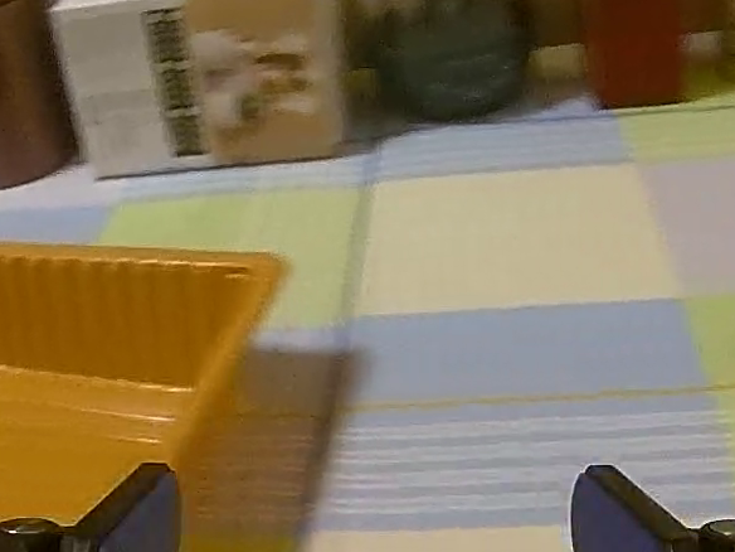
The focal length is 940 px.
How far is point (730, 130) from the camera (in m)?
0.598
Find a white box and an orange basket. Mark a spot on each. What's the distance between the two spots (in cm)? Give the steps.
White box: at (200, 53), depth ≈ 61.7 cm
Orange basket: at (11, 377), depth ≈ 48.1 cm
Gap in the image plane ≈ 21.7 cm
Depth gap = 61.7 - 48.1 = 13.6 cm
Distance = √(gap in the image plane² + depth gap²) = √(21.7² + 13.6²) = 25.6 cm
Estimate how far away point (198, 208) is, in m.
0.618
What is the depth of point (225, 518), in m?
0.381
